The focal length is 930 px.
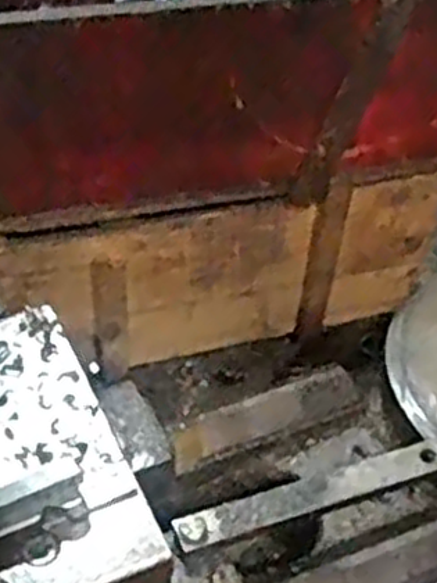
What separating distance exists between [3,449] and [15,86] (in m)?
0.218

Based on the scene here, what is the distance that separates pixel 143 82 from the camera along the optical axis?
0.572 m

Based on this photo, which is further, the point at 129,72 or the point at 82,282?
the point at 82,282

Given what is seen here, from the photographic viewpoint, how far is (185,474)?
0.572 meters

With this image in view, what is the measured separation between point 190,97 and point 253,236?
5.31 inches

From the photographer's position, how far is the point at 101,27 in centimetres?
54.0

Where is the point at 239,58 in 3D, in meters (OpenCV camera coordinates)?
(0.013, -0.144, 0.578)

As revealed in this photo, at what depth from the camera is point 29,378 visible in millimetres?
506

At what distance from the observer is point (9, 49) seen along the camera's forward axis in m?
0.533

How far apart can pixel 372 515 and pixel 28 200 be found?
0.968 feet

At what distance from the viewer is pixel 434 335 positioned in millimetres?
614

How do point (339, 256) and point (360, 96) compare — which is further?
point (339, 256)

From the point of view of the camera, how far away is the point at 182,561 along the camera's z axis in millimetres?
495

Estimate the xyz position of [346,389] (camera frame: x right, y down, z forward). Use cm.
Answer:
(8.3, 6.4, 60.7)

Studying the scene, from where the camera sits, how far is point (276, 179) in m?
0.652

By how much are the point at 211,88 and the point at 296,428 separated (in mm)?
223

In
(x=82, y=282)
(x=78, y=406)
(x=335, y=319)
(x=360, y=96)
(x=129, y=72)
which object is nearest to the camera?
(x=78, y=406)

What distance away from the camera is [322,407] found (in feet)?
1.978

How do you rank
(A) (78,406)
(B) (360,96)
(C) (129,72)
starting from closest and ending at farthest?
(A) (78,406) < (C) (129,72) < (B) (360,96)

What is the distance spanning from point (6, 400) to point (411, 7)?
1.128ft

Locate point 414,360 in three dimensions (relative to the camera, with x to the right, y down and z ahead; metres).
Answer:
(0.124, 0.044, 0.597)

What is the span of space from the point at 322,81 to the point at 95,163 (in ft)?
0.517

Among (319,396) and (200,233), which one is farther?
(200,233)
